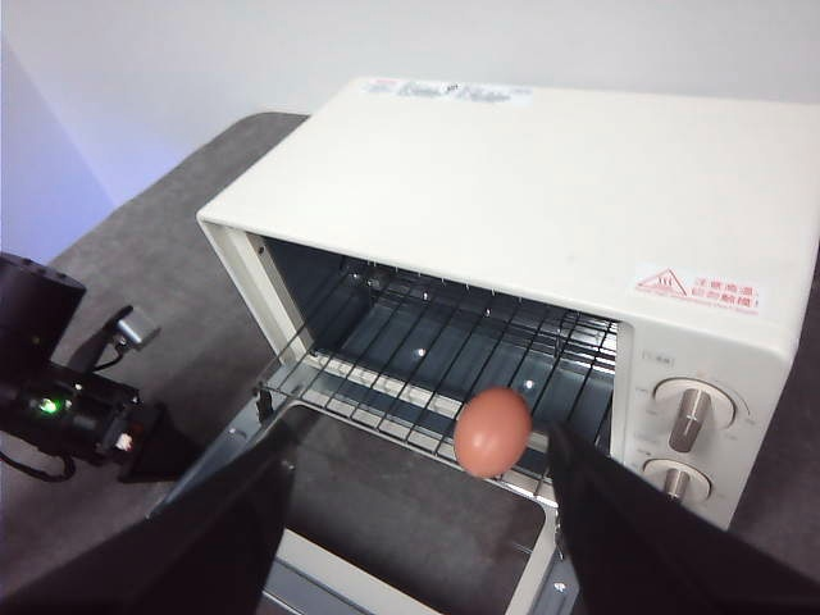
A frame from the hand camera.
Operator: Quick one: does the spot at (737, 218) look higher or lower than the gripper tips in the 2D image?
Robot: higher
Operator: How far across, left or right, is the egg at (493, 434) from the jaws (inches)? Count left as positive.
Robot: -1.7
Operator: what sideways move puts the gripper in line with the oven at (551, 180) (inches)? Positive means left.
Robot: -3.1
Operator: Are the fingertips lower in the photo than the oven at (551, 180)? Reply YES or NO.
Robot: YES
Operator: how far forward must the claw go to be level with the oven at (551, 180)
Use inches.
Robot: 9.6
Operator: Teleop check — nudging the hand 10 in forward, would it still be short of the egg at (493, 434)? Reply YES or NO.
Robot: NO
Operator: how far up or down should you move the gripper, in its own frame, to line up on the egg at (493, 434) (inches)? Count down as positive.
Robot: 4.7
